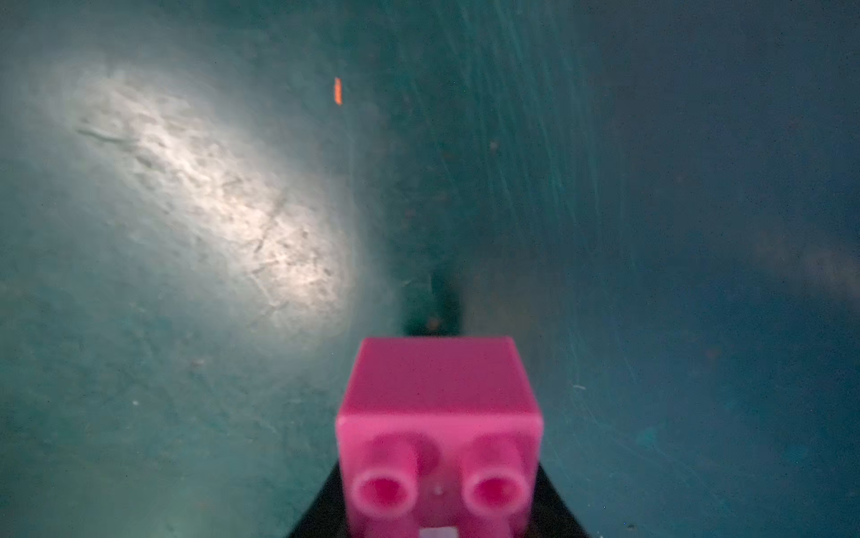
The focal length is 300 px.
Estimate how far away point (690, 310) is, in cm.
13.2
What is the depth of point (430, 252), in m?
0.11
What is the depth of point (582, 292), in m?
0.12
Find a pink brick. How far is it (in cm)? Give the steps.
Pixel: (439, 419)
Endpoints: (336, 437), (541, 437)
Size in pixels = 541 - 336 = 205 px
True size ≈ 4.2 cm
Distance from the camera = focal length * true size / size in pixels = 300 * 4.2 / 205 = 6.1 cm
